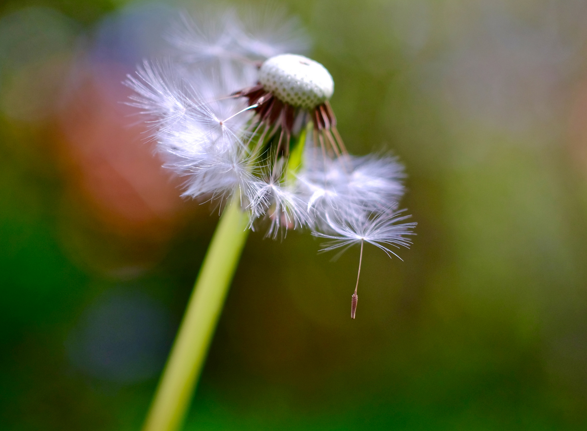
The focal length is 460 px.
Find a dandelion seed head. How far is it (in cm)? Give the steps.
Location: (296, 80)
Endpoints: (260, 68), (333, 92)
Apparent size = √((333 - 260)² + (92 - 68)²) = 77 px
True size ≈ 1.1 cm
Distance from the camera = focal length · true size / apparent size = 460 · 1.1 / 77 = 6.6 cm
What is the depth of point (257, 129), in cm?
6.4
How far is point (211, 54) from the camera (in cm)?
8.9
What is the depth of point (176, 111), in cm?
6.5
